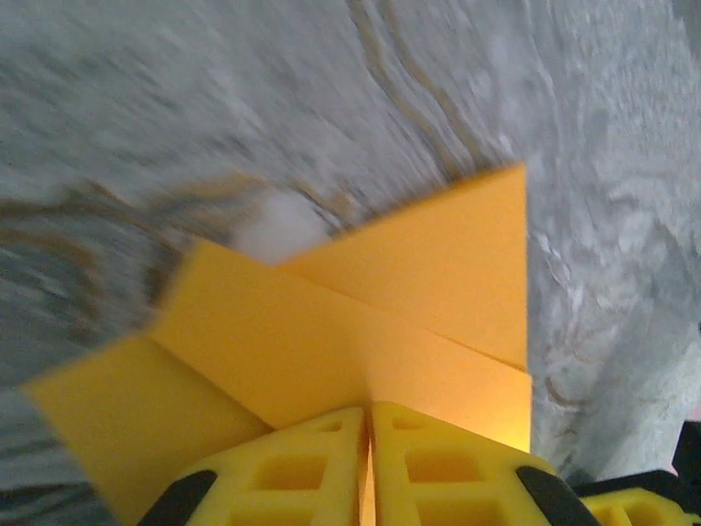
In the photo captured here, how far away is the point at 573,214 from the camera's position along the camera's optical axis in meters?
0.122

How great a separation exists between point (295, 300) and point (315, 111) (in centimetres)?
3.1

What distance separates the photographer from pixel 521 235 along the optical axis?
105mm

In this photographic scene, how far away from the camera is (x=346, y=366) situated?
0.082 meters

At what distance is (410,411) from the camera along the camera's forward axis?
0.272 ft

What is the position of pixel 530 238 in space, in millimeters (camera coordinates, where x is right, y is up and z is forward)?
(46, 7, 113)

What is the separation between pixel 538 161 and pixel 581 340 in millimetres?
71

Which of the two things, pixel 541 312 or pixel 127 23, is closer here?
pixel 127 23

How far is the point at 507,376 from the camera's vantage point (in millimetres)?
116

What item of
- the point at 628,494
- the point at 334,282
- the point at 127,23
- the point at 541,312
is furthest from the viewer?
the point at 628,494

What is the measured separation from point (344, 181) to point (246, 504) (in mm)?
52

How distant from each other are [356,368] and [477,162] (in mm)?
51

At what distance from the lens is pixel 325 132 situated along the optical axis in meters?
0.071

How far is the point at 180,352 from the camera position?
0.209 feet

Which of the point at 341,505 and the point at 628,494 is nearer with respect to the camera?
the point at 341,505

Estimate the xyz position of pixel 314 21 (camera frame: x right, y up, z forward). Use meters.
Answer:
(-0.006, 0.037, 0.066)

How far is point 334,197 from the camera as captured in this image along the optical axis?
7.6 centimetres

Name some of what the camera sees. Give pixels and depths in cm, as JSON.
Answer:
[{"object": "tabletop", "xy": [164, 121], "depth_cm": 5.7}, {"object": "paper", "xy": [362, 329], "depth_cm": 8.3}]
